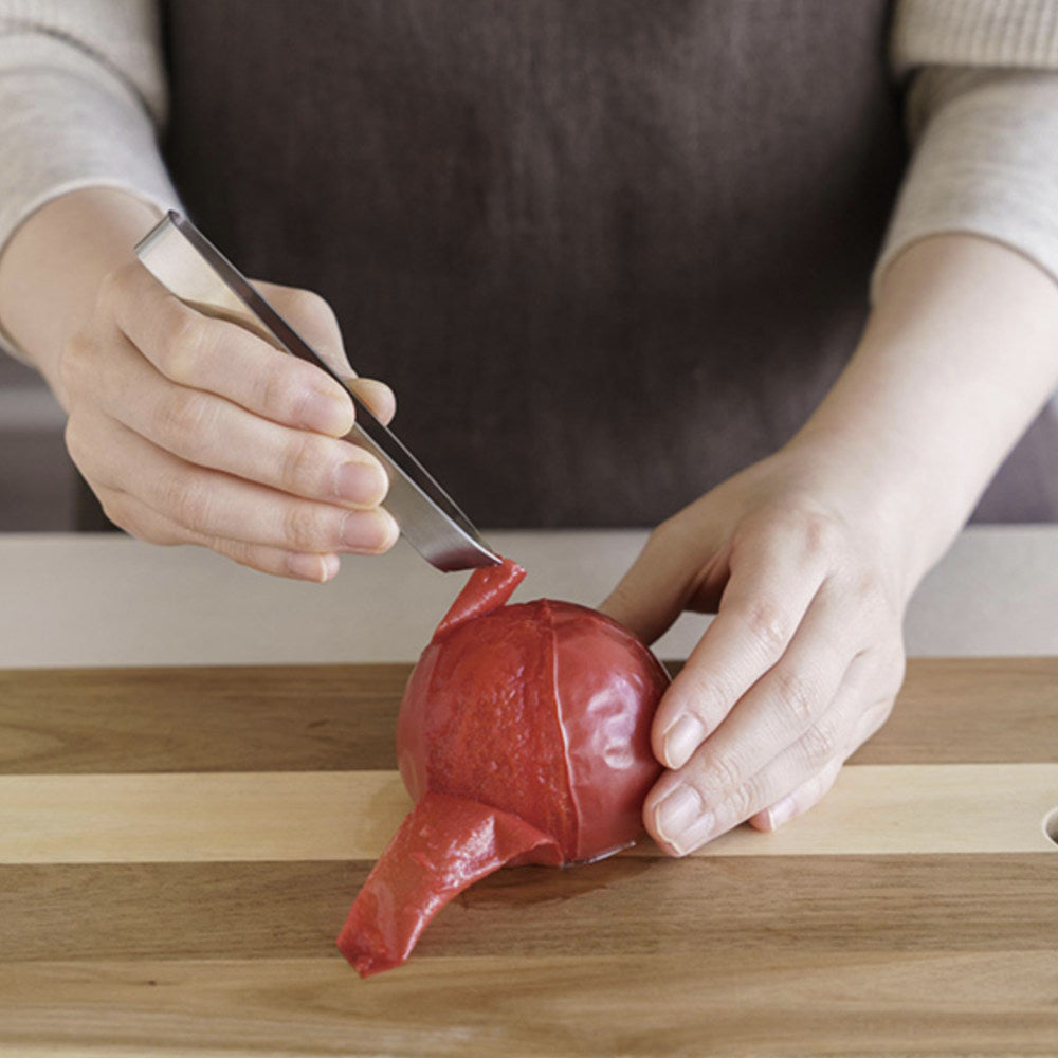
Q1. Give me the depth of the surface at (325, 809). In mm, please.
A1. around 519 millimeters

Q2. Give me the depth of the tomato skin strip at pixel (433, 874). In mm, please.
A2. around 468 millimeters

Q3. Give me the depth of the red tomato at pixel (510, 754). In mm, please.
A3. around 481 millimeters

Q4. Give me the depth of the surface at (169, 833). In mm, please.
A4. around 509 millimeters

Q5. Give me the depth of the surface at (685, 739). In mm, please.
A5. around 479 millimeters

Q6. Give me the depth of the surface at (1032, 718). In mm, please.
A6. around 559 millimeters

